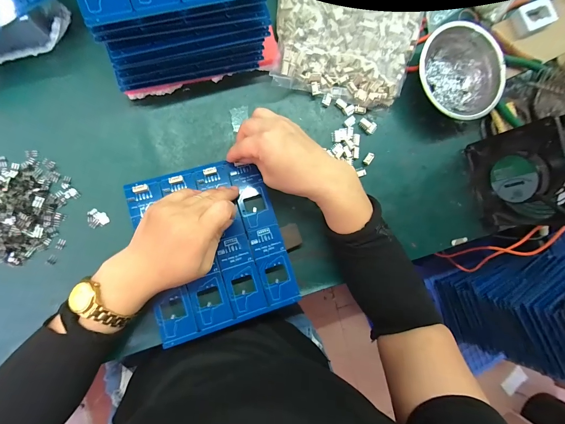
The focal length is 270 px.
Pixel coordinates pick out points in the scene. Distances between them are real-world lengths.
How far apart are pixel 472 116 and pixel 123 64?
16.56 inches

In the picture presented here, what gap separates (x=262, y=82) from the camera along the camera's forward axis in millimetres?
355

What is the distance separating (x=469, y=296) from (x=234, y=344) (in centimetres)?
58.2

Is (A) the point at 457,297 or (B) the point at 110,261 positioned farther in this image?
(A) the point at 457,297

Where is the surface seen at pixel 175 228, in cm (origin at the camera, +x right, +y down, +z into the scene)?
(-9.5, 1.4, 23.9)

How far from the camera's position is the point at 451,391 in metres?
0.241

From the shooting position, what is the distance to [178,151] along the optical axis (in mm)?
331

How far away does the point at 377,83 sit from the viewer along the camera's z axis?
0.353m

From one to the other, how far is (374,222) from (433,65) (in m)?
0.272

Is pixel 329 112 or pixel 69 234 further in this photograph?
pixel 329 112

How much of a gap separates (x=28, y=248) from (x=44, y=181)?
75 mm

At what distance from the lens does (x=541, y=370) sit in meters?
0.525

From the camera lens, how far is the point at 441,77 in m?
0.389

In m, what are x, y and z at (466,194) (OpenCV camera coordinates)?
(0.274, -0.026, 0.401)

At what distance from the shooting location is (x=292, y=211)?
34.7cm

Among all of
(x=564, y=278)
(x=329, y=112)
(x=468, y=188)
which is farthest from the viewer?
(x=564, y=278)

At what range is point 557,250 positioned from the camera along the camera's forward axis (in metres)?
0.606

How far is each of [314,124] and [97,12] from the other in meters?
0.244

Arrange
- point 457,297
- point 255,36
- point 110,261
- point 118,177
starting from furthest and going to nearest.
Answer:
1. point 457,297
2. point 118,177
3. point 255,36
4. point 110,261

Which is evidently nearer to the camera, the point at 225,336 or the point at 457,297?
the point at 225,336

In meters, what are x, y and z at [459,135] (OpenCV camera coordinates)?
(0.261, -0.112, 0.397)

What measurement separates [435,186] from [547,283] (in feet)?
1.252

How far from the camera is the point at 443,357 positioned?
27.5 centimetres
